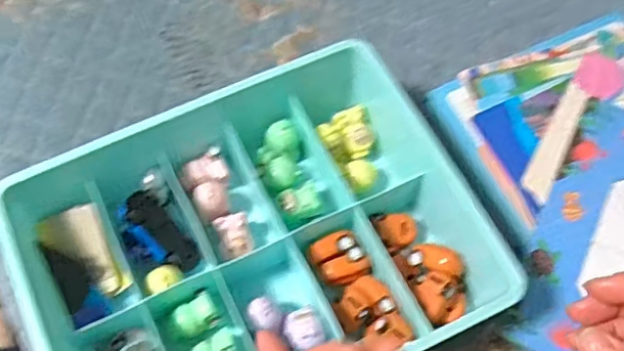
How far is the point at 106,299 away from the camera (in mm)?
458

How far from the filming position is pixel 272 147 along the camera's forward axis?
1.681ft

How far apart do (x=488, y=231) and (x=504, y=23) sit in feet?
0.907

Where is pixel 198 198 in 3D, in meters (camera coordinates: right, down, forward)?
(-0.089, 0.018, 0.479)

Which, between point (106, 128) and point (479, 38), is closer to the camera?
point (106, 128)

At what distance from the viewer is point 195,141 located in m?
0.504

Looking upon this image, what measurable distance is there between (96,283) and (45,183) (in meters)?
0.084

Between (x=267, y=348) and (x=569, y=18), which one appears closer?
(x=267, y=348)

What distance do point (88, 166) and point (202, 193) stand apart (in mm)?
88

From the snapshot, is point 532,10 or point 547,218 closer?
point 547,218

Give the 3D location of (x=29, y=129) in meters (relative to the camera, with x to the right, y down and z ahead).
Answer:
(-0.253, -0.041, 0.543)

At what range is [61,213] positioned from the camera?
0.469 metres

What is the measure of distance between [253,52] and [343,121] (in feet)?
0.406

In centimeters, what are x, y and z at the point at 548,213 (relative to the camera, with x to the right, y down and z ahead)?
(18.5, 3.1, 49.9)

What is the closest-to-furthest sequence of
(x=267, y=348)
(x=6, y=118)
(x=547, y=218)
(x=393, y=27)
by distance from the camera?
1. (x=267, y=348)
2. (x=547, y=218)
3. (x=6, y=118)
4. (x=393, y=27)

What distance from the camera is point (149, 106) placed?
55.6 cm

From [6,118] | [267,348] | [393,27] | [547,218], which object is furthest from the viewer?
[393,27]

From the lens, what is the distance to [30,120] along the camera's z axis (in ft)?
1.792

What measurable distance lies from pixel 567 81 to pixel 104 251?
412 mm

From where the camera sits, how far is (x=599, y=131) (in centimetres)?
53.3

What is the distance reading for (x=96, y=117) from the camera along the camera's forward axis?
0.548 meters

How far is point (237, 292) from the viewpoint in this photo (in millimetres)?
466

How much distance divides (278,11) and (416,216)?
0.809 ft
